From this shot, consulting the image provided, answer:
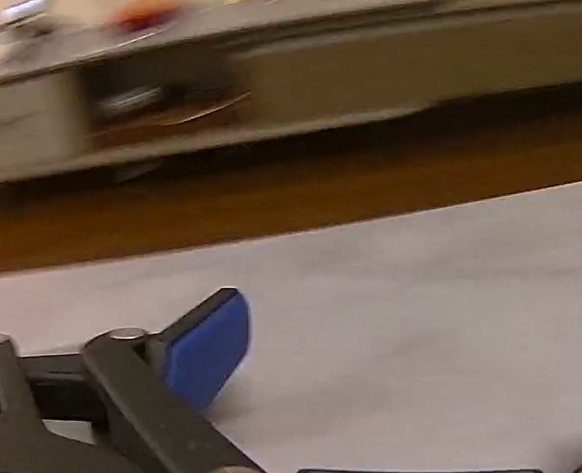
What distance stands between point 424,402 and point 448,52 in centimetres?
132.7

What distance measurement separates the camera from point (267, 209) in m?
1.608

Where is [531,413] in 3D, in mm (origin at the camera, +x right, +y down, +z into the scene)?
(161, 128, 406)

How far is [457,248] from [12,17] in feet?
4.996

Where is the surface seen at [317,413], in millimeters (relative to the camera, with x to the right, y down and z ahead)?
(16, 132, 458)

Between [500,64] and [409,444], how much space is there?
1.417 metres

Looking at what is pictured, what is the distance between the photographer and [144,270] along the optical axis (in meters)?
0.673

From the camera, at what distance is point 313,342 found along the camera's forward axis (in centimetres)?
52.0

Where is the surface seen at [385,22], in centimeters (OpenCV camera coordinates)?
(23.7, -55.6, 156.1)

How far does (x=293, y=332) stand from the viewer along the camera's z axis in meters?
0.536

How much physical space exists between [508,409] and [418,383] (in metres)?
0.072

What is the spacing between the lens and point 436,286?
0.541 m

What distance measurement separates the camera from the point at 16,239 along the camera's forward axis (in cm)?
172.0

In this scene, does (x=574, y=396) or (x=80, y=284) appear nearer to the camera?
(x=574, y=396)

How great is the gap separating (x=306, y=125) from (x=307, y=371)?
4.105ft

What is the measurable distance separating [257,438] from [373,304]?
0.162m

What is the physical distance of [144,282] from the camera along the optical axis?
655 millimetres

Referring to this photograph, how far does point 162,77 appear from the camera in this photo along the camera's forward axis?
175.3 cm

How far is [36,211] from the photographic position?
72.28 inches
